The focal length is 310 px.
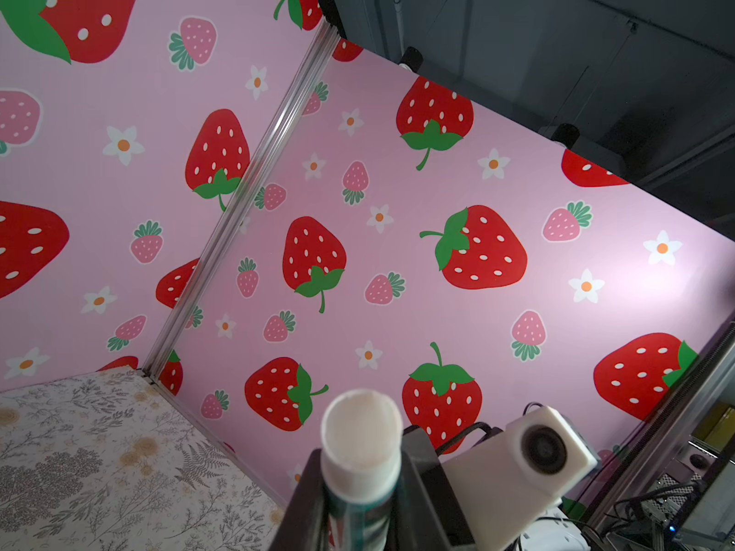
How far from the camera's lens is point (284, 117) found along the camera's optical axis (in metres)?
0.78

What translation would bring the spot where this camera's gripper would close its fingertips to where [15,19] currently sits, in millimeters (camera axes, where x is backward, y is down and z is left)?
(-297, -348, 430)

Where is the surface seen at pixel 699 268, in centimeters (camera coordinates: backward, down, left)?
(-56.4, -1.2, -61.5)

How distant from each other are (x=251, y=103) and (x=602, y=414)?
0.96 meters

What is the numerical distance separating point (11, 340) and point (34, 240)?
18.3 cm

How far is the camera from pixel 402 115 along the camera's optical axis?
2.343 feet

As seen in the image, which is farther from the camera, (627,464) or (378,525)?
(627,464)

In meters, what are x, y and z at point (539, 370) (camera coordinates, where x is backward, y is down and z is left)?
(-0.617, 0.182, -0.351)

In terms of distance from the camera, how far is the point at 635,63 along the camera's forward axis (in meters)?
2.36

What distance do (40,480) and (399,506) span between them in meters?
0.69

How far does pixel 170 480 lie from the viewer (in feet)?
1.89

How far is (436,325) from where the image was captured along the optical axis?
67.1 centimetres

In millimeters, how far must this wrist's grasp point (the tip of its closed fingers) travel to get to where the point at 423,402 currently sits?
625

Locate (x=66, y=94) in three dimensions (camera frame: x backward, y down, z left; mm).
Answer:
(-458, -245, 435)

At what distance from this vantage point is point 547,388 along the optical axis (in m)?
0.61

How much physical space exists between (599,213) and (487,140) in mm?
262

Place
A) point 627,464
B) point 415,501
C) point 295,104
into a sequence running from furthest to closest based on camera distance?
point 295,104 > point 627,464 > point 415,501

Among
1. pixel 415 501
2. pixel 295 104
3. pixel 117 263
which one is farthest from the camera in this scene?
pixel 295 104

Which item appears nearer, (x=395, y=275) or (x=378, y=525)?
(x=378, y=525)

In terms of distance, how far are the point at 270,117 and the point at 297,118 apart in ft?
0.22

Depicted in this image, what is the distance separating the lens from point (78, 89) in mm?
466

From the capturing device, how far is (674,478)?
52.6cm

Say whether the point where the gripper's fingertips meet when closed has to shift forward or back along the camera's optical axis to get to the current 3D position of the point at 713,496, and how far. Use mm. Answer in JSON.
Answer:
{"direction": "forward", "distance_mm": 324}

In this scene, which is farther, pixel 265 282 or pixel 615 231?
pixel 265 282

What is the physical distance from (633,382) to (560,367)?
12.7 centimetres

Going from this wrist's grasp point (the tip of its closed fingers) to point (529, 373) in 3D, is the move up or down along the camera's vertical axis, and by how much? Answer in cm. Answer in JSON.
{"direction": "down", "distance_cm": 13.5}

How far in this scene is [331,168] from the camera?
75.0cm
